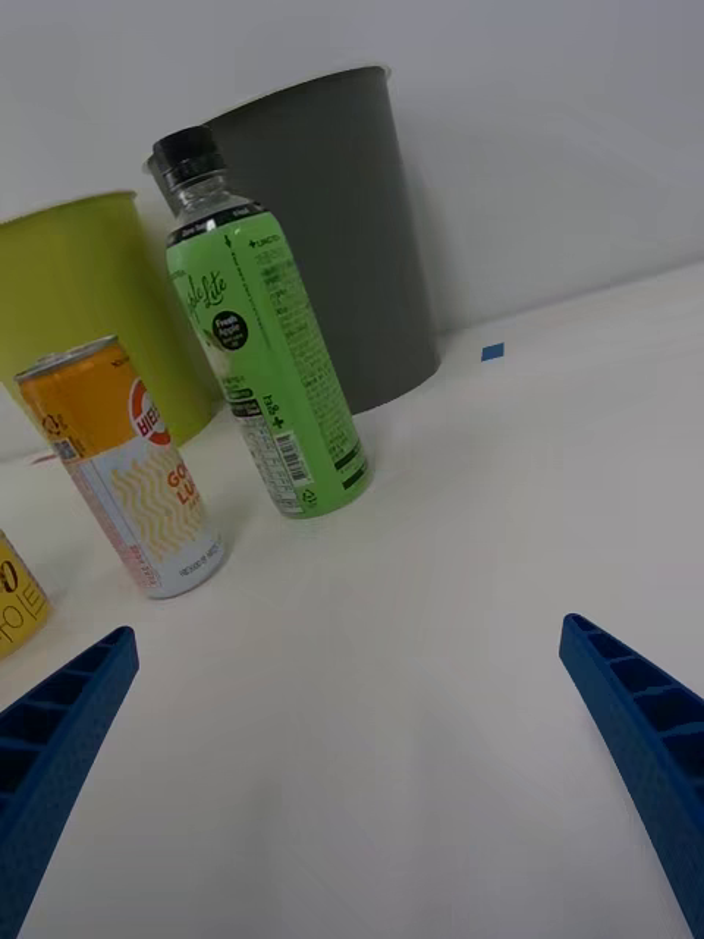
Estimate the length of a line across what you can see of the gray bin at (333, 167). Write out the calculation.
True span ≈ 23.0 cm
Opposite edges: (292, 87), (413, 388)
Span in the image = √((413 − 292)² + (388 − 87)²) = 324 px
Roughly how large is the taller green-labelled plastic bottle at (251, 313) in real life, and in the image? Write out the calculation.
True span ≈ 20.6 cm
Opposite edges: (176, 134), (333, 509)
Span in the image = √((333 − 176)² + (509 − 134)²) = 407 px
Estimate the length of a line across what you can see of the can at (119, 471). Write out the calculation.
True span ≈ 5.1 cm
Opposite edges: (81, 494), (171, 441)
Span in the image = √((171 − 81)² + (494 − 441)²) = 104 px
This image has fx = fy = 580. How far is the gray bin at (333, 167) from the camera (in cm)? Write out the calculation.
Distance = focal length × true span ÷ span in the image = 580 × 23.0 ÷ 324 = 41.2 cm
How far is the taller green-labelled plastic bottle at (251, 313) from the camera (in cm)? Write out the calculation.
Distance = focal length × true span ÷ span in the image = 580 × 20.6 ÷ 407 = 29.4 cm
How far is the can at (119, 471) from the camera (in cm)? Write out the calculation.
Distance = focal length × true span ÷ span in the image = 580 × 5.1 ÷ 104 = 28.4 cm
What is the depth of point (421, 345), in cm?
48.3
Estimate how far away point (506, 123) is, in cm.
50.7
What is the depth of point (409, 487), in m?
0.332
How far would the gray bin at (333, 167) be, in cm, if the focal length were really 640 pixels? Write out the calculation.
Distance = focal length × true span ÷ span in the image = 640 × 23.0 ÷ 324 = 45.4 cm
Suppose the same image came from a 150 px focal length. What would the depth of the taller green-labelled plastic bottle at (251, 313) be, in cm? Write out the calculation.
Distance = focal length × true span ÷ span in the image = 150 × 20.6 ÷ 407 = 7.6 cm
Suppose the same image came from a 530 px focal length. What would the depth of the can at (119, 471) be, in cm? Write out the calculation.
Distance = focal length × true span ÷ span in the image = 530 × 5.1 ÷ 104 = 26.0 cm
